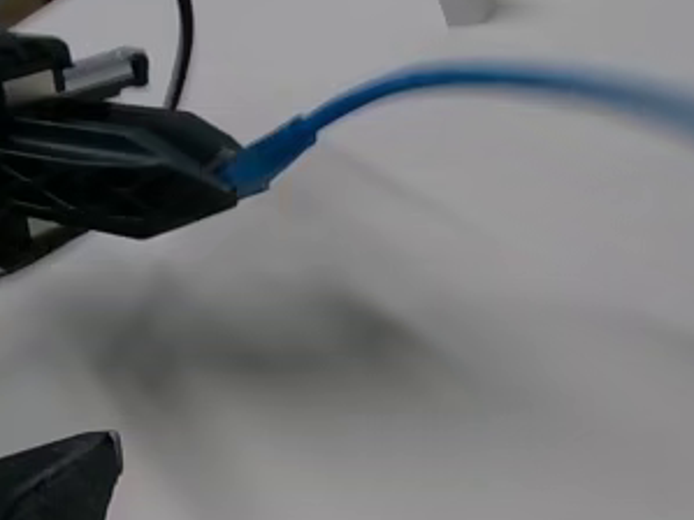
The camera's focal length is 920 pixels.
1. What depth does the camera see pixel (660,337) at? No need to be exact. Spell it out.
Twenty-five centimetres.
2. Do you think pixel (87,179) or pixel (449,265) is closer to the camera?
Pixel (87,179).
3. Which one is more in the foreground, pixel (337,377) or pixel (588,405)?
Pixel (588,405).
4. Need depth of pixel (493,347) from the camera. No need to be exact. Spell it out.
Twenty-seven centimetres.
5. Camera distance of pixel (235,490)? No need to be exact. Spell it out.
Twenty-seven centimetres.
6. how far pixel (588,405) from pixel (449,265)
No need to be exact. Spell it out.
Eight centimetres.
7. How far is it from pixel (235,490) over to pixel (337,377)? No need to be exact. Spell it out.
Five centimetres.
8. How far is it from pixel (87,179) over to pixel (660,337)? No need to be exact. Spell it out.
Sixteen centimetres.
